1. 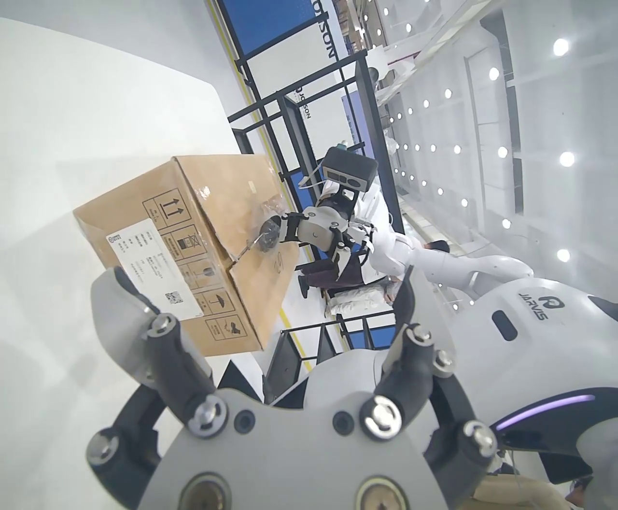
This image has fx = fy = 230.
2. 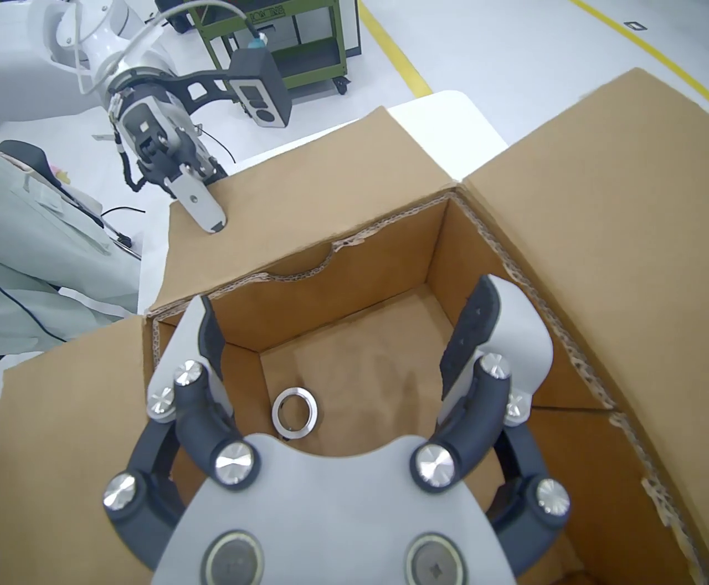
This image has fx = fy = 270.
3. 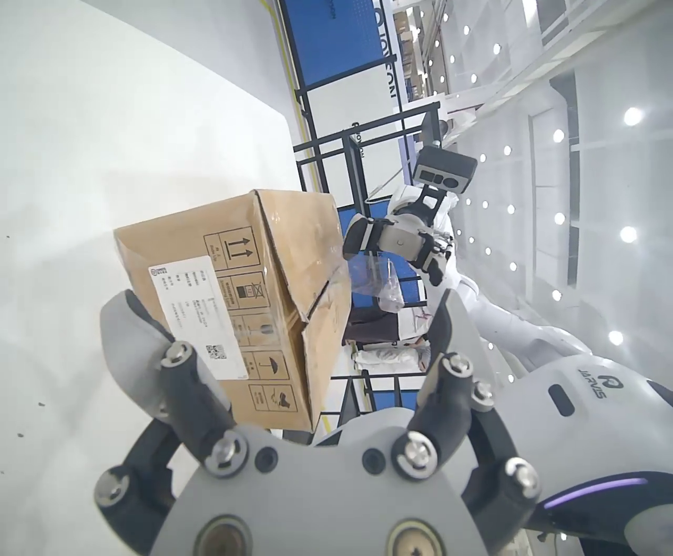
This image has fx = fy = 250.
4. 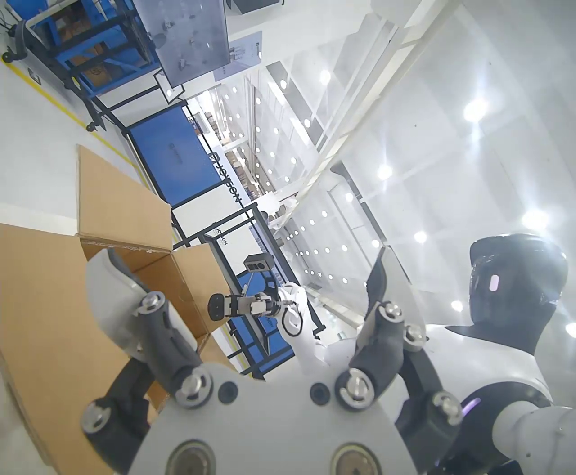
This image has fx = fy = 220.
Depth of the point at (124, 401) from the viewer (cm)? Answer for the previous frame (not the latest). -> 22.9cm
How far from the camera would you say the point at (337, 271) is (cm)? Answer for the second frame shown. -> 21.2cm
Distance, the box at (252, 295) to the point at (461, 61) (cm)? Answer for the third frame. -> 645.2cm
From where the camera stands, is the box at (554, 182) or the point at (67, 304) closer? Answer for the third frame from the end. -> the box at (554, 182)
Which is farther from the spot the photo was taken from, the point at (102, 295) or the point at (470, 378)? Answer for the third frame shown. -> the point at (102, 295)
